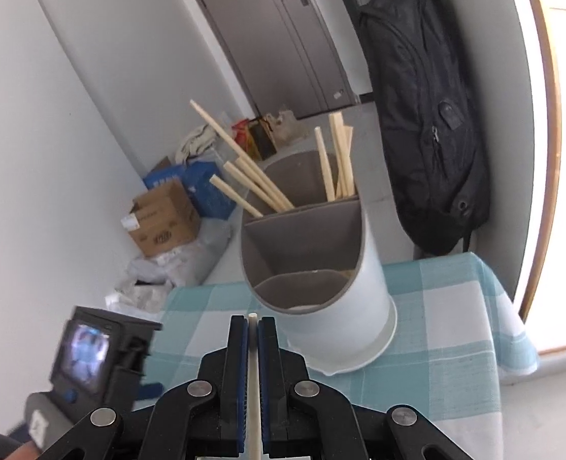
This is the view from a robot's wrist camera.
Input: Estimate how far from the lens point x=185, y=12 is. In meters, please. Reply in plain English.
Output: The camera is separated from point x=185, y=12 by 1.853 meters.
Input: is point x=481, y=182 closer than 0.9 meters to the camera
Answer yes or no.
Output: yes
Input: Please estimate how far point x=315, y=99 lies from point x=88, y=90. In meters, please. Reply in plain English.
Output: From point x=315, y=99 to point x=88, y=90 it is 1.683 meters.
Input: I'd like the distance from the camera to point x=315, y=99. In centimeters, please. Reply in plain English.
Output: The estimated depth of point x=315, y=99 from the camera is 229.8 centimeters.
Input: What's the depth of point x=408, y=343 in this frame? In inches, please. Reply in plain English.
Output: In camera coordinates, point x=408, y=343 has a depth of 10.5 inches.
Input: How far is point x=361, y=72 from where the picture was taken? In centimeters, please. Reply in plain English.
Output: The camera sees point x=361, y=72 at a depth of 206.0 centimeters.
